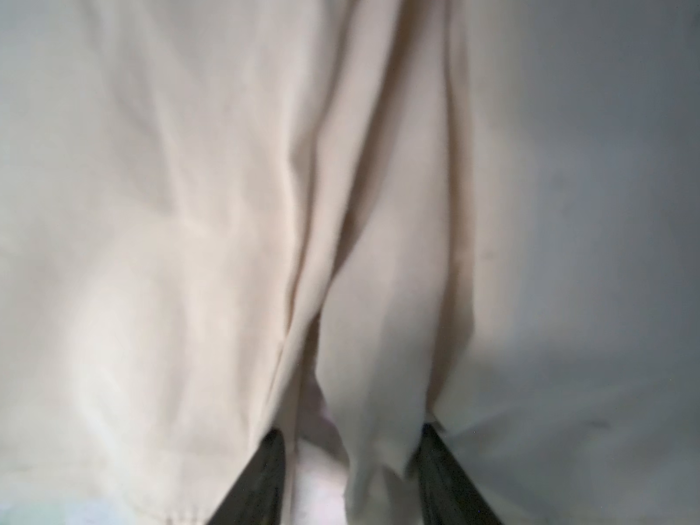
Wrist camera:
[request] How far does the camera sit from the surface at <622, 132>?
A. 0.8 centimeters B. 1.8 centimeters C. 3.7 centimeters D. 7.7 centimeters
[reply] D
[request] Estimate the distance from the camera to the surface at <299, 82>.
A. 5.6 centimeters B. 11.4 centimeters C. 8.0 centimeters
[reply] C
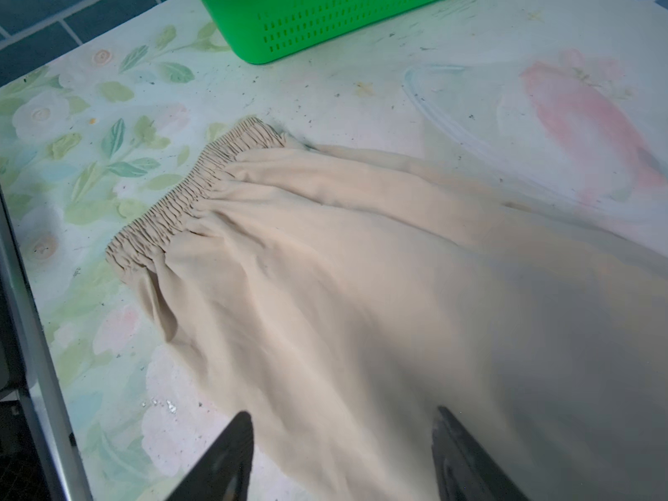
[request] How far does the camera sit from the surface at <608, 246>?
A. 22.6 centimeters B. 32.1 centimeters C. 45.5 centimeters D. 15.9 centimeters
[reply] A
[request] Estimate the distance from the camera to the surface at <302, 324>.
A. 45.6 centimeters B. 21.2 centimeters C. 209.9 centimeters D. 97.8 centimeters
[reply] B
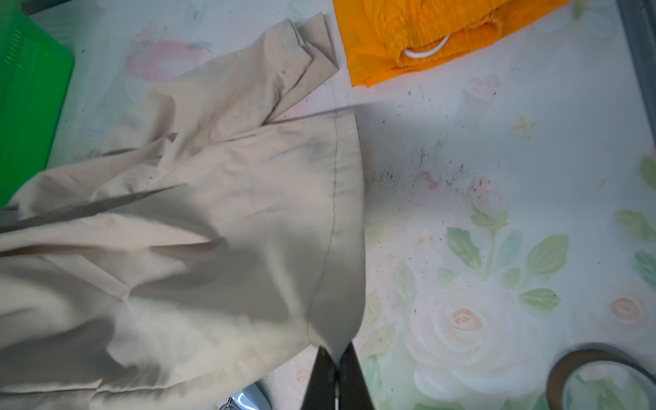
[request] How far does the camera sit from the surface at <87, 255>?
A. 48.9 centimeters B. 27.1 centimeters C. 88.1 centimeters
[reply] B
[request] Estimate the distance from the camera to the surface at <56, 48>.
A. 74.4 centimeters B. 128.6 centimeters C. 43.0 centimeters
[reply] C
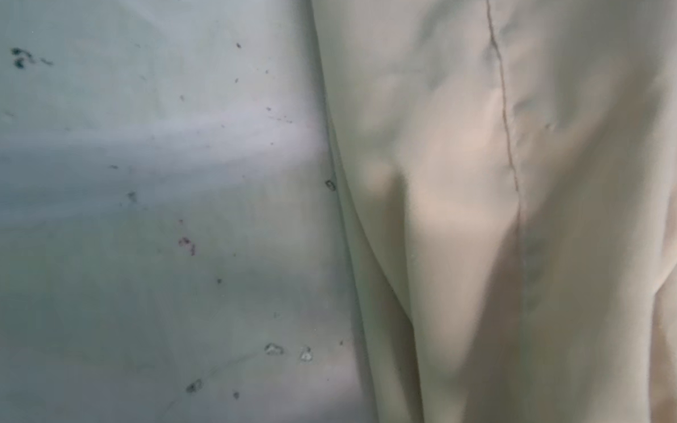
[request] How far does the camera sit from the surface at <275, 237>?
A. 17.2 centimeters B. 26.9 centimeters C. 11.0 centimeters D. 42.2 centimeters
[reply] C
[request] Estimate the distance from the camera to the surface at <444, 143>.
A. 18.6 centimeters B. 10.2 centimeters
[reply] B
